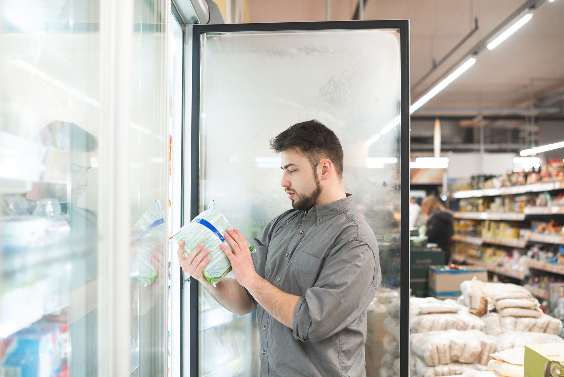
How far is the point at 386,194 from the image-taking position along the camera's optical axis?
2041 millimetres

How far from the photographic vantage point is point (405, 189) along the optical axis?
1959 millimetres

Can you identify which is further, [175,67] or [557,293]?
[557,293]

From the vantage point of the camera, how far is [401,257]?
200 centimetres

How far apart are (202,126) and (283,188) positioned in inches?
21.3

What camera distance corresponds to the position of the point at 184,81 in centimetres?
208

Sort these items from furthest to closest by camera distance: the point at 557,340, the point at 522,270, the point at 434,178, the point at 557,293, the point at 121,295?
the point at 434,178 → the point at 522,270 → the point at 557,293 → the point at 557,340 → the point at 121,295

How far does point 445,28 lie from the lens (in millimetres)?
6223

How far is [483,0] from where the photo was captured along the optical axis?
5.12 meters

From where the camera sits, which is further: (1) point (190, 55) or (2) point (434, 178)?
(2) point (434, 178)

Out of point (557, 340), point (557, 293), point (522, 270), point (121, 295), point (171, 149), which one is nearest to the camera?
point (121, 295)

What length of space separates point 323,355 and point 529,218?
6051 millimetres

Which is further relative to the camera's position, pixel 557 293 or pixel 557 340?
pixel 557 293

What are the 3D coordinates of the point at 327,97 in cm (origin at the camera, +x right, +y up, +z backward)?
(24, 48, -207)

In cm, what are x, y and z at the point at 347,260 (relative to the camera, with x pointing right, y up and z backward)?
(23, -26, -142)

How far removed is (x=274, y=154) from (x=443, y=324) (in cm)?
164

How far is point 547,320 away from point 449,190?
8.59 meters

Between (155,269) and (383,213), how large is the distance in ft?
4.01

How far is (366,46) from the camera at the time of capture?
6.71ft

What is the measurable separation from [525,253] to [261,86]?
613 cm

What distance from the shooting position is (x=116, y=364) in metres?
0.97

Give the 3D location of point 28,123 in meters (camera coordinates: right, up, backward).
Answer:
(-0.46, 0.12, -0.71)

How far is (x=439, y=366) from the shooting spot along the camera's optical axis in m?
2.39
